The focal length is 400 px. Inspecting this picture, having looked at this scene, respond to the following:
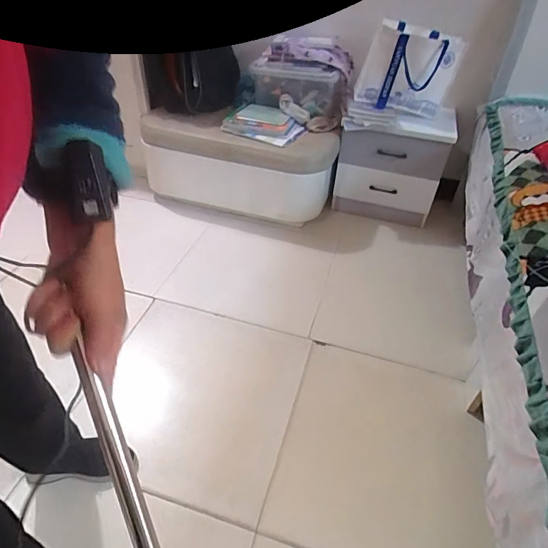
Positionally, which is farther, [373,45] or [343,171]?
[343,171]

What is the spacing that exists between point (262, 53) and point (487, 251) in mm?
1261

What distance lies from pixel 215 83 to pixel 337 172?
752 millimetres

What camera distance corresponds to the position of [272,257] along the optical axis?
1.873 m

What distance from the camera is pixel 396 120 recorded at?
5.497ft

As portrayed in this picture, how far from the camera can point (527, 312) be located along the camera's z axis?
2.879 ft

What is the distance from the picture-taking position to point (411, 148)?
1.748 m

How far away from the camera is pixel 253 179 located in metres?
1.752

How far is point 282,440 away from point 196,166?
1.183m

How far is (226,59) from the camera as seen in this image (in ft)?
6.430

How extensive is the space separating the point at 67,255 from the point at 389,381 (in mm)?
1191

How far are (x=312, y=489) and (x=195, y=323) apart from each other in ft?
2.216

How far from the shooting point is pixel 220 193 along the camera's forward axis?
1.792m

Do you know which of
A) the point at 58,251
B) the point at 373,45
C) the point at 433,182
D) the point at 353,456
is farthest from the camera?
the point at 433,182

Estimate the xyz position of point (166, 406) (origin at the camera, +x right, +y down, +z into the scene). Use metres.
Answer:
(-0.319, 0.391, 1.192)

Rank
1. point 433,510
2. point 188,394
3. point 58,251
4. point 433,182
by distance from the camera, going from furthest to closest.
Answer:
point 433,182 → point 188,394 → point 433,510 → point 58,251

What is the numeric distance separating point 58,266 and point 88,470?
2.830ft

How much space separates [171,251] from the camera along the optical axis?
68.71 inches

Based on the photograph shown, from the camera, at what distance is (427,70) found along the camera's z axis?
1602mm

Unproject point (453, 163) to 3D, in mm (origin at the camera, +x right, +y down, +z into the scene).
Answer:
(762, -469, 1705)

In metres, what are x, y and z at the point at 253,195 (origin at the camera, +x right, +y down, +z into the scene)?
(-0.090, -0.347, 1.776)

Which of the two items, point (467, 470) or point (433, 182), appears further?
point (433, 182)

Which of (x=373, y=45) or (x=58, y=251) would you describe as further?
(x=373, y=45)
